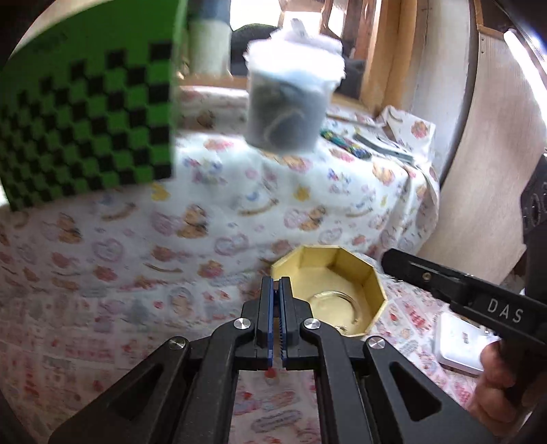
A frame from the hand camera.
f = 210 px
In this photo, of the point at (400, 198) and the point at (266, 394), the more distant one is the point at (400, 198).
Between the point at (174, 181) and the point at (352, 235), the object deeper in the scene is the point at (352, 235).
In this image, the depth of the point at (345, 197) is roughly 8.7 in.
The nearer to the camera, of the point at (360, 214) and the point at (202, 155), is the point at (202, 155).
